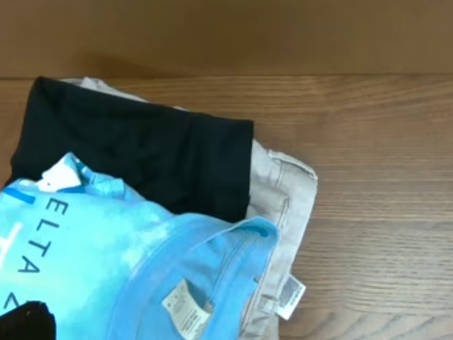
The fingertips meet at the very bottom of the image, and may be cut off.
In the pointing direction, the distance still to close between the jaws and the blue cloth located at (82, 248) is 16.8cm.
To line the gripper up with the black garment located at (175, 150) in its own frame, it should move 7.3cm to the left and 7.1cm down.
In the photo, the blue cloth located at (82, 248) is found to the left of the gripper.
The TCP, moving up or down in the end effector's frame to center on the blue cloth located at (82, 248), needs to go 10.1cm down.
